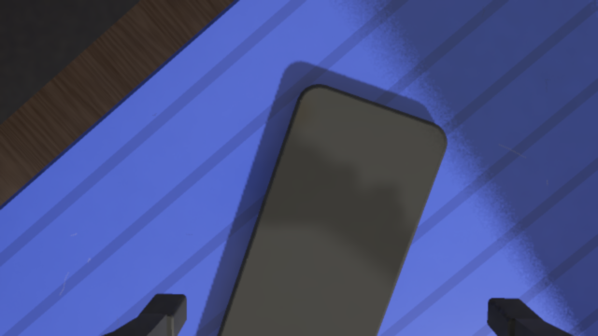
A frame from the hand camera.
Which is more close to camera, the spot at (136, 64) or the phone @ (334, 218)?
phone @ (334, 218)
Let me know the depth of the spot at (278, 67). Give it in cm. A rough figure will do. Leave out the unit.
23
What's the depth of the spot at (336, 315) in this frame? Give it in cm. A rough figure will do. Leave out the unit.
24
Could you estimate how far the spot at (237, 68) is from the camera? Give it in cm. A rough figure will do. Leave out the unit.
23
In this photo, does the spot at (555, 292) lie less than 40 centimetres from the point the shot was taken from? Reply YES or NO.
YES
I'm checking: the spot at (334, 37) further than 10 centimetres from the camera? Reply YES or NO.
YES
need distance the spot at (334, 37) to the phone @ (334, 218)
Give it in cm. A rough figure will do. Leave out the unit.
8
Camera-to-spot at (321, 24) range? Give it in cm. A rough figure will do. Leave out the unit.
23
